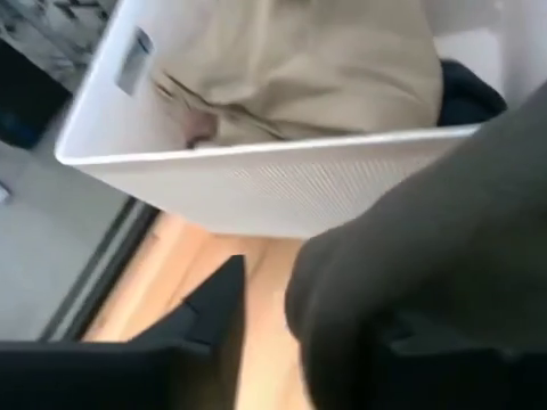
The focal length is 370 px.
(1) Find the depth of the surface at (8, 314). Report lengths in m.
Solution: 1.712 meters
(2) Find the depth of the surface at (108, 334). Report lengths in m.
Solution: 0.477 meters
(3) Find the depth of the surface at (238, 152). Report lengths in m.
Solution: 0.224 meters
(4) Find the depth of the surface at (30, 128). Report lengths in m.
Solution: 2.165 meters
(5) Find the depth of the surface at (91, 238). Report lengths in m.
Solution: 1.711 meters
(6) Find the depth of the surface at (163, 322). Report lengths in m.
Solution: 0.065 meters
(7) From the camera's point of view, is the surface at (198, 173) more than 0.43 meters away? Yes or no?
Solution: no
(8) how far is the surface at (108, 334) from the surface at (163, 322) in real life
Report lengths in m.
Solution: 0.485 meters
